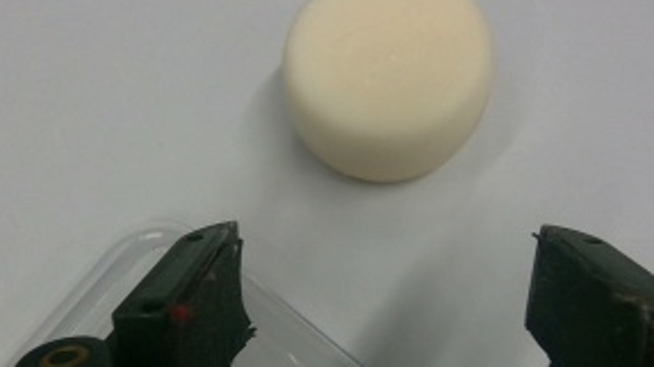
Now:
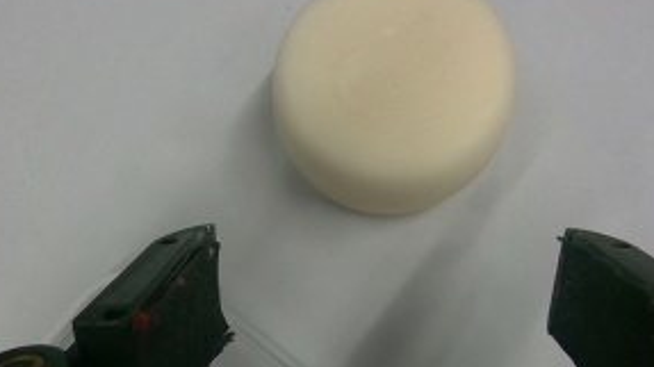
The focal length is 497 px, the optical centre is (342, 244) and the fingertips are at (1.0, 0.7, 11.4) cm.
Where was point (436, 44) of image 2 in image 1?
[423, 25]
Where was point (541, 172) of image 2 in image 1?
[521, 149]
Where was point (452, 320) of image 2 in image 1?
[450, 300]
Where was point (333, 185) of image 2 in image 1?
[335, 148]
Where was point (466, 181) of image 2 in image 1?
[450, 145]
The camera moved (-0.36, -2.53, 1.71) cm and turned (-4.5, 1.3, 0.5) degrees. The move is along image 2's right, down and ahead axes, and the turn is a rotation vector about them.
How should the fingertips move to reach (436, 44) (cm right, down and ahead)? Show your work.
Match in image 1: (423, 25)
Lens distortion: small
Without the rotation = (423, 25) rotated by (4.5, -1.3, -0.5) degrees = (412, -23)
Disparity in y = -23 - 44 = -67 px
Pixels from centre = -23 - 244 = -267 px
Depth = (focal length * move down - pixels from centre * move ahead) / disparity = (497 * (-2.53) - (-267) * 1.71) / (-67) = (-1257.41 - (-456.57)) / (-67) = -800.84 / (-67) = 12.0 cm
Right of the camera = (x - centre x) * depth / focal length = (436 - 342) * 12.0 / 497 = 2.3 cm
Down from the camera = (y - centre y) * depth / focal length = (44 - 244) * 12.0 / 497 = -4.8 cm
Offset = (right, down, depth) - fingertips = (2.3, -4.8, 12.0) - (1.0, 0.7, 11.4) = (1.3, -5.5, 0.6) cm
Would closing now pinch that exact spot? no
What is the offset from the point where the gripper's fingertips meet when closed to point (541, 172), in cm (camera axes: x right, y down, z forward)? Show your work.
Match in image 1: (521, 149)
Lens distortion: small
Without the rotation = (521, 149) rotated by (4.5, -1.3, -0.5) degrees = (511, 107)
Disparity in y = 107 - 172 = -65 px
Pixels from centre = 107 - 244 = -137 px
Depth = (focal length * move down - pixels from centre * move ahead) / disparity = (497 * (-2.53) - (-137) * 1.71) / (-65) = (-1257.41 - (-234.27)) / (-65) = -1023.14 / (-65) = 15.7 cm
Right of the camera = (x - centre x) * depth / focal length = (541 - 342) * 15.7 / 497 = 6.3 cm
Down from the camera = (y - centre y) * depth / focal length = (172 - 244) * 15.7 / 497 = -2.3 cm
Offset = (right, down, depth) - fingertips = (6.3, -2.3, 15.7) - (1.0, 0.7, 11.4) = (5.3, -3.0, 4.3) cm
Would closing now pinch that exact spot? no
